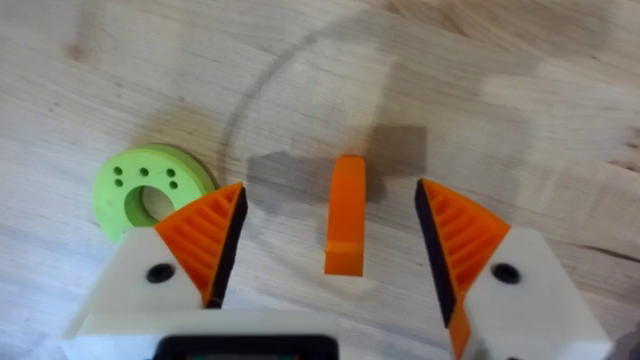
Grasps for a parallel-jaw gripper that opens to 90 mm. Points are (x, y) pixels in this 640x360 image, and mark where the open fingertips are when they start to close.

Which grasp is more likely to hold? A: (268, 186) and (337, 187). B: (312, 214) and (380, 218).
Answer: B

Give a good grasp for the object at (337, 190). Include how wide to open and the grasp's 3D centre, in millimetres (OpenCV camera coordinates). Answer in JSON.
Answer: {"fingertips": [[309, 214], [383, 218]], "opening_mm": 41, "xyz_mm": [12, 23, 199]}

